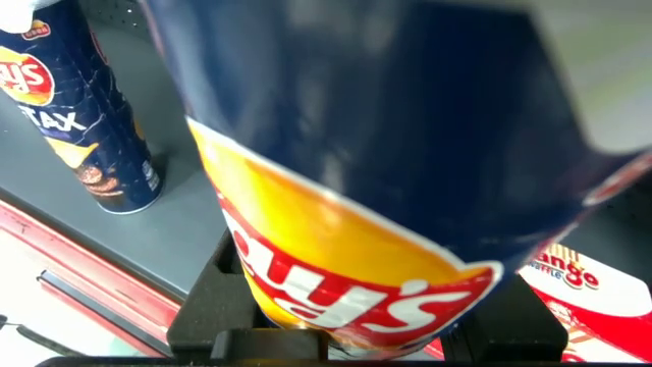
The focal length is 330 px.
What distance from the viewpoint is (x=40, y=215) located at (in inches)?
13.68

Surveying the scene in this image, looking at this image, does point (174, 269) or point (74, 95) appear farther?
point (174, 269)

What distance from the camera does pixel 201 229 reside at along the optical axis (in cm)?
35.4

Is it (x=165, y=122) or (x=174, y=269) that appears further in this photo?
(x=165, y=122)

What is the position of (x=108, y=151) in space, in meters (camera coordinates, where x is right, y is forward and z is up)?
(-0.184, 0.283, 0.027)

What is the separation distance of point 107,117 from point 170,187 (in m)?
0.131

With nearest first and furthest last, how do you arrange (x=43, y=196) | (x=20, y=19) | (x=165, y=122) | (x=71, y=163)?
(x=20, y=19), (x=71, y=163), (x=43, y=196), (x=165, y=122)

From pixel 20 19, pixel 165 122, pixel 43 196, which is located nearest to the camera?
pixel 20 19

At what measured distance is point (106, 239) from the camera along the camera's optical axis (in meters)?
0.337

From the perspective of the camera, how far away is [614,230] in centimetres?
40.0

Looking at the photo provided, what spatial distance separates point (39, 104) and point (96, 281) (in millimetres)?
173

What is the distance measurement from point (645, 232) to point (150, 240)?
1.833 ft

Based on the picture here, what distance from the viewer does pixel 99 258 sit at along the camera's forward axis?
0.325 meters

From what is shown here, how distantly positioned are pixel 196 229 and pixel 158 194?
2.54 inches

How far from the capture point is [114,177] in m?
0.304

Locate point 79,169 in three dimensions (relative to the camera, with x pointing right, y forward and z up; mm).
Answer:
(-210, 284, 11)

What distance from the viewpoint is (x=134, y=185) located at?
328 millimetres

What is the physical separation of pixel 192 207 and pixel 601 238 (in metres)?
0.486

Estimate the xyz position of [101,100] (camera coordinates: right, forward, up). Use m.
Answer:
(-0.173, 0.257, 0.064)

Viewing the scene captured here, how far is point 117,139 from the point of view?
11.21 inches

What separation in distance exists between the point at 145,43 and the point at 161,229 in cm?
32.6

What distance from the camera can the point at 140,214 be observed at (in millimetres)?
358

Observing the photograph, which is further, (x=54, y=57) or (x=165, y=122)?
(x=165, y=122)
